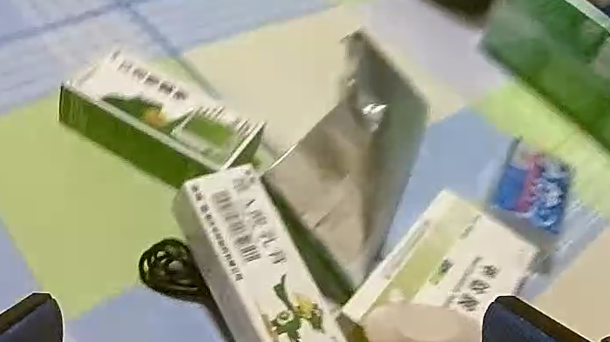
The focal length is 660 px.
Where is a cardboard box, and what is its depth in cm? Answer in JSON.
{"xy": [281, 323], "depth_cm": 28.7}
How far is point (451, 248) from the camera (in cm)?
35.6
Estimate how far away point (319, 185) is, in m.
0.344
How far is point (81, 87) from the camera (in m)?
0.377
